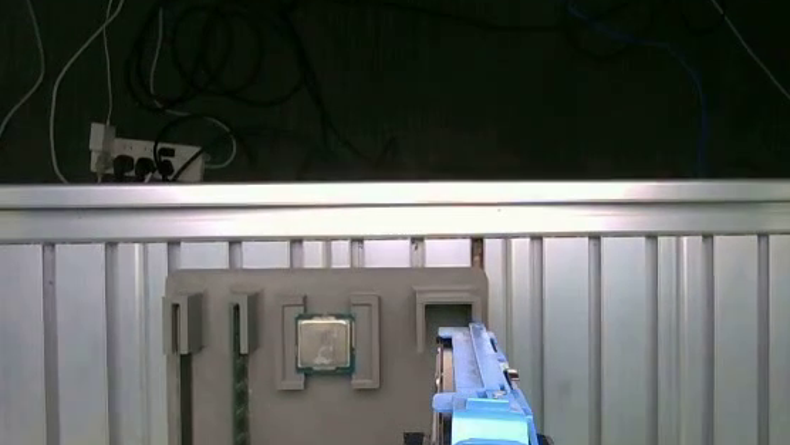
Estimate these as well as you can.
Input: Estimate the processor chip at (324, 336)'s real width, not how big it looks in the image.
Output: About 34 mm
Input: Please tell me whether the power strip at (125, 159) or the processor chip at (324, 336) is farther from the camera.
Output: The power strip
